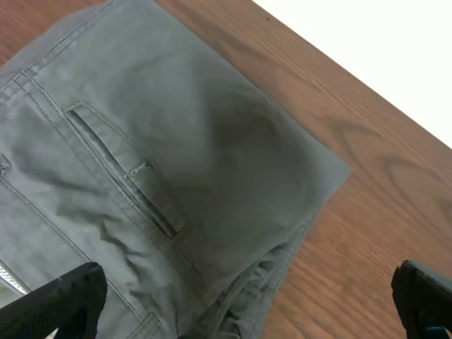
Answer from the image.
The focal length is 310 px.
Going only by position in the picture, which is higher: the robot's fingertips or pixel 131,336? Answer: The robot's fingertips
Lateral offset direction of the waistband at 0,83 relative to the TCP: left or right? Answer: Left
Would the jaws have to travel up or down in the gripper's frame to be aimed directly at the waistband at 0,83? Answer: Up
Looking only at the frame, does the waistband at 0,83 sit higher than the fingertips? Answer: Yes
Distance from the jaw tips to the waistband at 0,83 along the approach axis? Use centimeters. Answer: 15.8 cm
